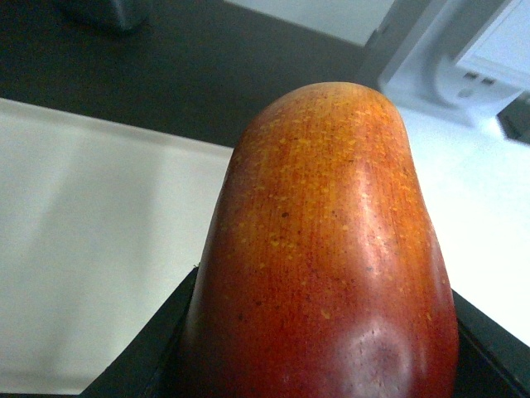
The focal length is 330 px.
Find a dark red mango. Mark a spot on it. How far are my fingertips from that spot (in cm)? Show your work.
Where the fingertips would meet: at (301, 281), depth: about 10.0 cm
Dark red mango: at (323, 265), depth: about 6.0 cm
Ahead = object depth - fingertip depth = 6.0 - 10.0 = -4.0 cm
Right of the fingertips: about 0.0 cm
Down from the fingertips: about -1.2 cm
Distance = sqrt(ahead^2 + right^2 + down^2) = sqrt((-4.0)^2 + 0.0^2 + (-1.2)^2) = 4.2 cm
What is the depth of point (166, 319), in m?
0.07
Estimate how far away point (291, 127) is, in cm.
7.6
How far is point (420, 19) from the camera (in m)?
0.35
